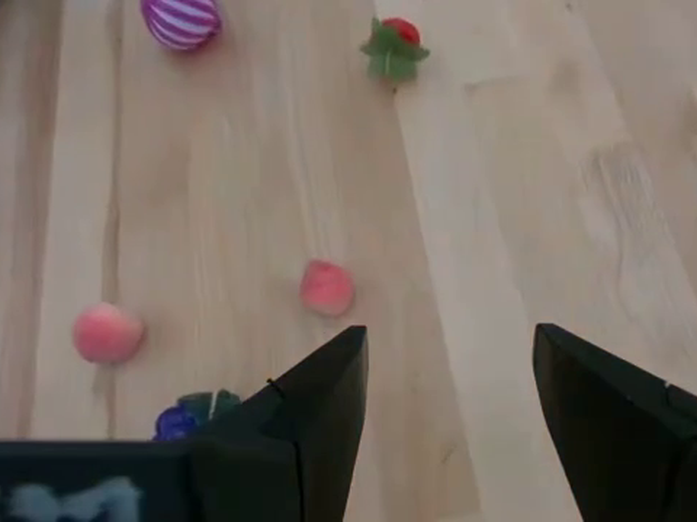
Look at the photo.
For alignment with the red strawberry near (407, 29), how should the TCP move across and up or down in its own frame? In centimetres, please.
The gripper should go 1.0 cm to the left and 9.0 cm up.
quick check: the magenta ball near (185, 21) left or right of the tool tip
I'd say left.
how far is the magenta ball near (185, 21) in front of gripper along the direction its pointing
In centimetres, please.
Approximately 25.0 cm.
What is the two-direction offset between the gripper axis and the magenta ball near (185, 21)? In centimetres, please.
The alignment correction needed for the magenta ball near (185, 21) in the tool frame is 15.7 cm to the left and 9.8 cm up.
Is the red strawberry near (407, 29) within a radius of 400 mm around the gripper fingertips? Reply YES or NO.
YES.
